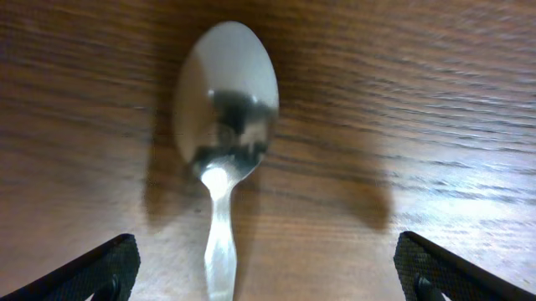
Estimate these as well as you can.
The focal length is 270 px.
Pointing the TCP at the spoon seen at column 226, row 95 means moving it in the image up.
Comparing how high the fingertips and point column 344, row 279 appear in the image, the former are higher.
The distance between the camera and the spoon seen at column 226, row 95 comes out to 7 centimeters.
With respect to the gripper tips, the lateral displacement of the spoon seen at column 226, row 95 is 1 centimeter to the left.
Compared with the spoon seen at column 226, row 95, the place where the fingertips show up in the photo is lower.
